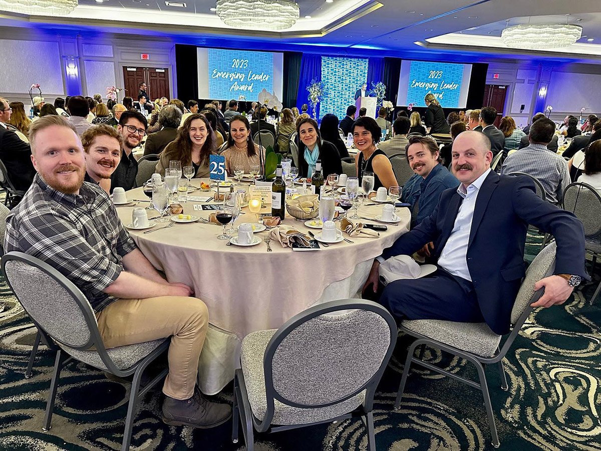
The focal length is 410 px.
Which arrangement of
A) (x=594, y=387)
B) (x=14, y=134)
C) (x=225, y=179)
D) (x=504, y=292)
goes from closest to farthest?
(x=504, y=292)
(x=594, y=387)
(x=225, y=179)
(x=14, y=134)

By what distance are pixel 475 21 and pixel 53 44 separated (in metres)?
12.3

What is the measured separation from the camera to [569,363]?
8.46ft

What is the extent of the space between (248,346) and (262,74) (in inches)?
581

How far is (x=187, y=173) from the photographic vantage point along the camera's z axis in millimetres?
3189

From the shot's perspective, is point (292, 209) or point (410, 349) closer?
point (410, 349)

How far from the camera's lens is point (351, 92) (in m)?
16.5

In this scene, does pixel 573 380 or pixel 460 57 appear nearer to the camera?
pixel 573 380

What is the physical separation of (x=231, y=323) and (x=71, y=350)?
69 cm

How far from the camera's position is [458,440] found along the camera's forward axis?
1.93 meters

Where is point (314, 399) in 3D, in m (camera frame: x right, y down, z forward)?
(0.04, 0.56, 1.31)

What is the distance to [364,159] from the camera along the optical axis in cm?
398

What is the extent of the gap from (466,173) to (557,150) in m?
7.03

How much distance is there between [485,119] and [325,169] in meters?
3.51

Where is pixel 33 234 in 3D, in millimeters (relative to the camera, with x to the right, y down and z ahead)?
(-1006, 32, 1537)

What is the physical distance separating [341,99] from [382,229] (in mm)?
15250

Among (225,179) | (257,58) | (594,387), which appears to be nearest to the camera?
(594,387)

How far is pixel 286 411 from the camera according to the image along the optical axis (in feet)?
4.42

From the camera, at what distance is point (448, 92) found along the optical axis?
675 inches

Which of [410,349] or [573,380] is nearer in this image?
[410,349]

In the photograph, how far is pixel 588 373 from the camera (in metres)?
2.49

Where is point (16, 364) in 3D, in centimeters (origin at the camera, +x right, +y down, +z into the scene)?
(-168, 82, 241)

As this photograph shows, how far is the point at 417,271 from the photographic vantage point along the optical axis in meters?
2.30
